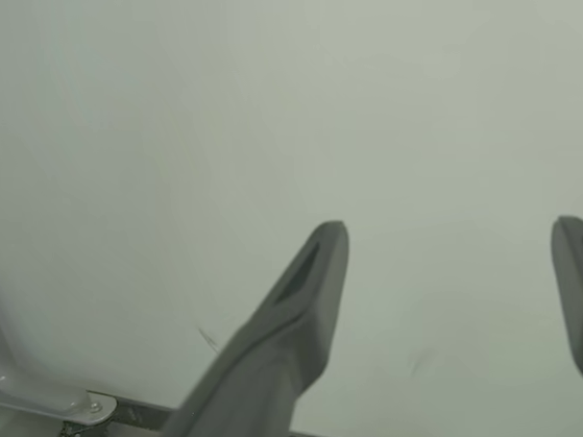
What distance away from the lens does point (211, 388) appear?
0.252 ft

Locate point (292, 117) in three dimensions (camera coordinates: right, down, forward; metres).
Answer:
(0.003, -0.094, 0.490)

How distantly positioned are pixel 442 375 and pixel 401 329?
73 millimetres

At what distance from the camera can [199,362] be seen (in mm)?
704

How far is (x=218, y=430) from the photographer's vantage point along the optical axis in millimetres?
71

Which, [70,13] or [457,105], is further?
[70,13]

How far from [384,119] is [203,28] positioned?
18.3 cm

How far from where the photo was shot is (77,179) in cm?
65.1

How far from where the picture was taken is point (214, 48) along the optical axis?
1.629ft

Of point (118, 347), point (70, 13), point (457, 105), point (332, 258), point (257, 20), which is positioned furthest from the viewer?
point (118, 347)

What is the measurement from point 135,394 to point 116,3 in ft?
1.724

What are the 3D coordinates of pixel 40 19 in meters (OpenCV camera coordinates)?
(-0.242, -0.197, 0.575)

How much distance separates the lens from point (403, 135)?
0.445 m

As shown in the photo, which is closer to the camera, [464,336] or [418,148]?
[418,148]

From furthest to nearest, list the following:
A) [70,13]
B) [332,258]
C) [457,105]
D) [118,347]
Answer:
1. [118,347]
2. [70,13]
3. [457,105]
4. [332,258]

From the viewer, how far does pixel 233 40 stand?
1.586 ft

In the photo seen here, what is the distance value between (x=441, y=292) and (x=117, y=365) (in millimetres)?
488

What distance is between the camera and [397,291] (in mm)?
521

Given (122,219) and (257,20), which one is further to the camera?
(122,219)

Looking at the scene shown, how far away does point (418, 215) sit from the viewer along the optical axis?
1.551 ft

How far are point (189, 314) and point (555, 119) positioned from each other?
48.3 cm

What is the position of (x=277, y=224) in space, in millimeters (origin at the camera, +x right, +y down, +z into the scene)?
(-11, 6, 553)

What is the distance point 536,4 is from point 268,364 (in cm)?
37.1
